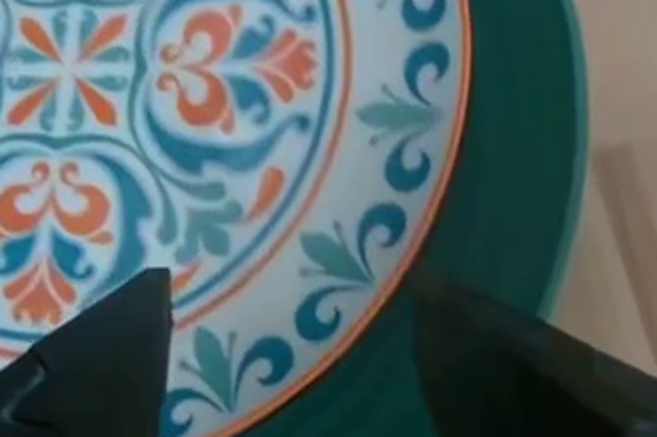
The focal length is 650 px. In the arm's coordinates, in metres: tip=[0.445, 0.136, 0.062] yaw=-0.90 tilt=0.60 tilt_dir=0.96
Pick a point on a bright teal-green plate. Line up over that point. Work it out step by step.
Bright teal-green plate: pixel (517, 131)
Going straight down, the gripper lands at: (334, 303)
Error right in the picture ≈ 0.042 m
Error up in the picture ≈ 0.037 m
Picture right, in the arm's axes = (cos(yaw), sin(yaw)) = (cos(-0.90), sin(-0.90)) = (0.622, -0.783)
Picture up, in the arm's axes = (-sin(yaw), cos(yaw)) = (0.783, 0.622)
Move = error right * picture right + error up * picture up = 0.042 * (0.622, -0.783) + 0.037 * (0.783, 0.622) = (0.055, -0.010) m
Target = tip + move = (0.445, 0.136) + (0.055, -0.010) = (0.500, 0.126) m
Distance to move = sqrt(0.055^2 + (-0.010)^2) = 0.056 m
Lined up before the move (within 0.02 m)? 0.056 >= 0.02, so no
